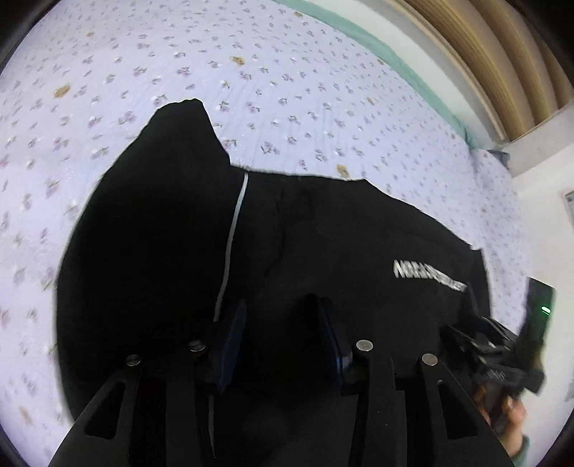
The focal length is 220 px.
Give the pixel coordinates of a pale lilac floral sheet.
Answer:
(287,72)

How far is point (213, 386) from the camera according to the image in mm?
59

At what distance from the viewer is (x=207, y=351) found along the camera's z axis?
72 millimetres

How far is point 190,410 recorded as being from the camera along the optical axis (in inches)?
1.72

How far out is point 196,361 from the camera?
0.066 m

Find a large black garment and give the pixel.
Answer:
(323, 252)

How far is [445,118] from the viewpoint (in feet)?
1.663

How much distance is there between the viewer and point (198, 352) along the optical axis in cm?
7.0

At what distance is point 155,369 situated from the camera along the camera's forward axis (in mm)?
62

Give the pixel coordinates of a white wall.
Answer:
[431, 47]

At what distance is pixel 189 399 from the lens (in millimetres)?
47
